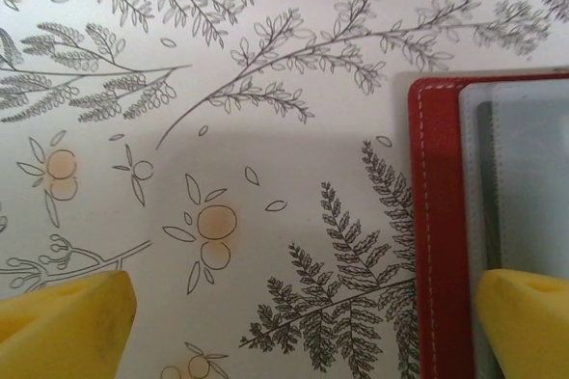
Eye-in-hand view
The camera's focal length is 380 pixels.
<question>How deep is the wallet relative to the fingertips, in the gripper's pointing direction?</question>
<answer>23 mm</answer>
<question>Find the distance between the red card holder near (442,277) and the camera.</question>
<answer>106 mm</answer>
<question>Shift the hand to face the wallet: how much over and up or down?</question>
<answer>53 mm right, 27 mm up</answer>
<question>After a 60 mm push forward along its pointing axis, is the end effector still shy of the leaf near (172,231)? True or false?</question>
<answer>false</answer>
